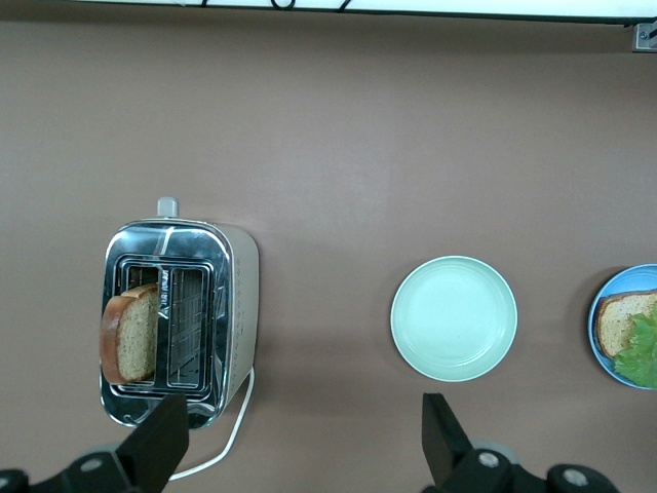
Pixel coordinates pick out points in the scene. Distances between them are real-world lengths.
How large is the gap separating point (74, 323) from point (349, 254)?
463 mm

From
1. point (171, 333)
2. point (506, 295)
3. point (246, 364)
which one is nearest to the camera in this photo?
point (171, 333)

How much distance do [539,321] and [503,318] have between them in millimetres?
64

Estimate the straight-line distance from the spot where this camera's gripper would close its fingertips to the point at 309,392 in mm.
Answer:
511

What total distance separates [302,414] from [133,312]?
332mm

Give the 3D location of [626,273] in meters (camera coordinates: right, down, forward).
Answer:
(0.464, 0.036, 0.620)

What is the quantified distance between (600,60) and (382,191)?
0.407m

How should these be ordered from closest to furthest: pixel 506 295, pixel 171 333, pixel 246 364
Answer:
pixel 171 333
pixel 246 364
pixel 506 295

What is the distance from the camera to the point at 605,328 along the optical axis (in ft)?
2.015

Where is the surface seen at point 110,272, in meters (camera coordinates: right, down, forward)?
(-0.258, 0.025, 0.460)

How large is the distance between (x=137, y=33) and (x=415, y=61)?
449 millimetres

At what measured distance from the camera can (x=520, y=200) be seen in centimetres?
63.7

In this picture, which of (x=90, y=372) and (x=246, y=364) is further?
(x=90, y=372)

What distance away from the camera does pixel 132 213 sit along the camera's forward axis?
0.641 m

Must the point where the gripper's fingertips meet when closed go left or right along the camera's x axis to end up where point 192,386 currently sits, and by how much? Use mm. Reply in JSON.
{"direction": "left", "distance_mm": 154}

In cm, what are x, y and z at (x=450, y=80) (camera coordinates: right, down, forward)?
(18.9, -27.3, 63.3)

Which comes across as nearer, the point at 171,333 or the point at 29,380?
the point at 171,333

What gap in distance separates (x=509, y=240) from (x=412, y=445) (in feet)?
1.208

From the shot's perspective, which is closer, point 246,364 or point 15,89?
point 246,364

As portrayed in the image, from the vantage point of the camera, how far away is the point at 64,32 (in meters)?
0.634

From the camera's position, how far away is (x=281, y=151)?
63.7 centimetres

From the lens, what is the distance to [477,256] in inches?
25.19

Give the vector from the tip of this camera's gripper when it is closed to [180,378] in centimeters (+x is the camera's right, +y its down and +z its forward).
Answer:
(-17.0, 9.0, 30.7)

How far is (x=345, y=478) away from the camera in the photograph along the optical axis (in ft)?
2.128

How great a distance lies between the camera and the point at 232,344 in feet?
1.556

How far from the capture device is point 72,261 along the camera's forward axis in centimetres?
64.3

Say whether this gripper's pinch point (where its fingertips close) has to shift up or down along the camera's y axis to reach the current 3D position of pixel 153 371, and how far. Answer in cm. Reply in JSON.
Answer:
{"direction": "down", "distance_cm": 8.6}
